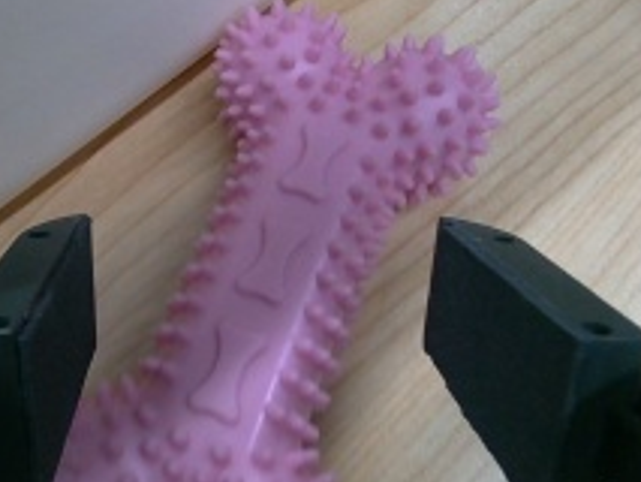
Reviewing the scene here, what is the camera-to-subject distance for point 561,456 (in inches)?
3.09

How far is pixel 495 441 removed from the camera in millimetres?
90

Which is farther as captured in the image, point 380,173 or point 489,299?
point 380,173

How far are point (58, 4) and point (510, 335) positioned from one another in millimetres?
84

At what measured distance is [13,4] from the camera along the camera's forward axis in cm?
9.4

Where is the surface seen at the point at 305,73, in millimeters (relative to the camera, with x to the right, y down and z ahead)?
(-3, -33, 129)

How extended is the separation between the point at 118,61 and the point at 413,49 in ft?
0.191

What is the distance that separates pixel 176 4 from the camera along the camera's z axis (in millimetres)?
125

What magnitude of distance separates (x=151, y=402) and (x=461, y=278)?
2.00 inches

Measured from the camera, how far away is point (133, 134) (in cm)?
15.2

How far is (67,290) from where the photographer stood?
8.4 centimetres

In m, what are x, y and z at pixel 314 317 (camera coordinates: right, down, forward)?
(-0.001, 0.013, 0.110)

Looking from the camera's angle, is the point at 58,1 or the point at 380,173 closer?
the point at 58,1

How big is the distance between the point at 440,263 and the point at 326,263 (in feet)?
0.069

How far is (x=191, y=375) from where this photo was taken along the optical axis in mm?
104

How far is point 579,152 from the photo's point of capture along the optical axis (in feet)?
0.526

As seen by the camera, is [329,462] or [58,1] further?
[329,462]
